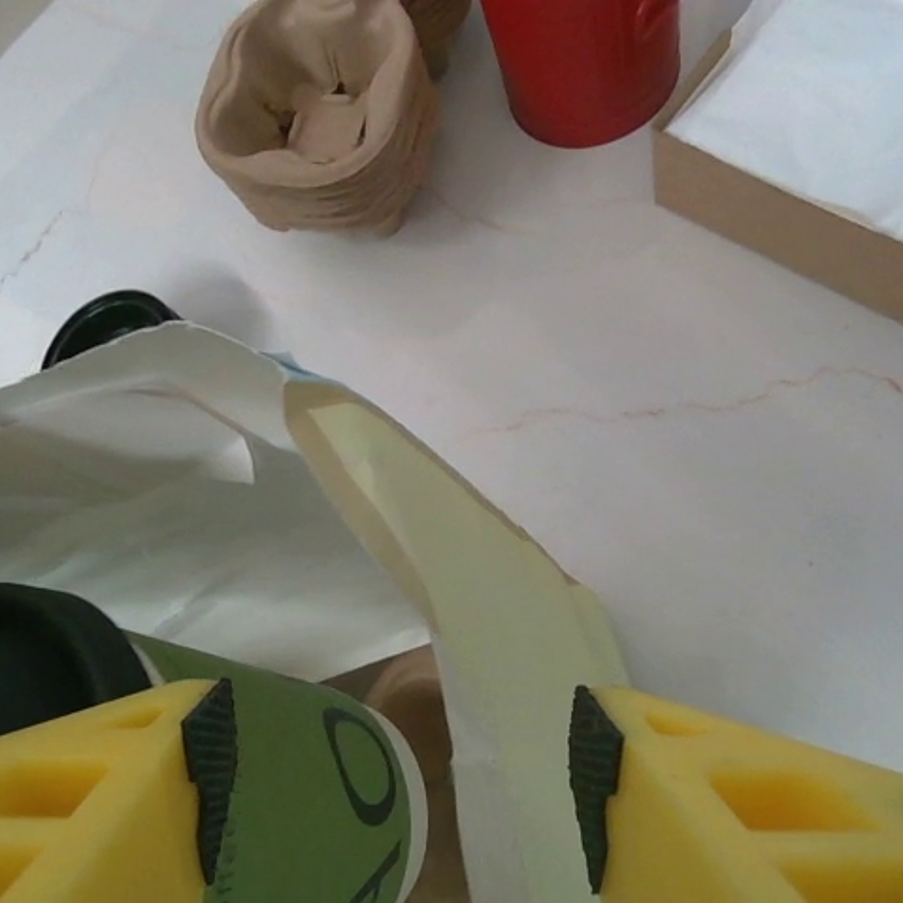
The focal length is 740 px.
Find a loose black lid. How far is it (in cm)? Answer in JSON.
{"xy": [104, 325], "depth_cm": 41.1}
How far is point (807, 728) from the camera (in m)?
0.286
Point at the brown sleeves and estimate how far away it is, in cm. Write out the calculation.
Location: (321, 114)
Edge pixels: (199, 108), (438, 120)
Apparent size = √((438 − 199)² + (120 − 108)²) = 239 px
Actual size ≈ 11.8 cm
Depth = focal length × actual size / apparent size = 740 × 11.8 / 239 = 36.5 cm
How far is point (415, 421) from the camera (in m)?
0.383
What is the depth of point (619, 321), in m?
0.359
